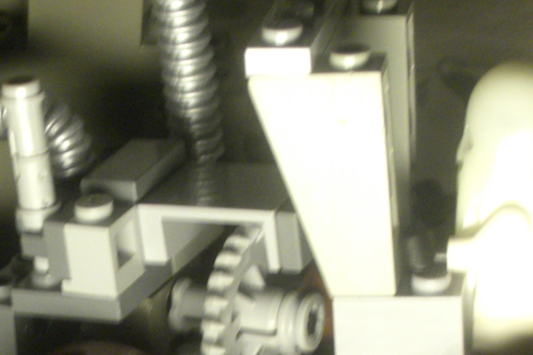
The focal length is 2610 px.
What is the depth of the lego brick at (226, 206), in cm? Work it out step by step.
Edges: (138, 217), (296, 218)
Physical size ≈ 2.1 cm
Size in pixels = sqrt((296 - 138)^2 + (218 - 217)^2) = 158 px
Depth = focal length * physical size / size in pixels = 2610 * 2.1 / 158 = 34.7 cm
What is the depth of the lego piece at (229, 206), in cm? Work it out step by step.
Edges: (138, 217), (298, 219)
Physical size ≈ 2.1 cm
Size in pixels = sqrt((298 - 138)^2 + (219 - 217)^2) = 160 px
Depth = focal length * physical size / size in pixels = 2610 * 2.1 / 160 = 34.3 cm
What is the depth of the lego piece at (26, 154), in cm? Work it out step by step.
Edges: (21, 77), (39, 232)
Physical size ≈ 2.0 cm
Size in pixels = sqrt((39 - 21)^2 + (232 - 77)^2) = 156 px
Depth = focal length * physical size / size in pixels = 2610 * 2.0 / 156 = 33.5 cm
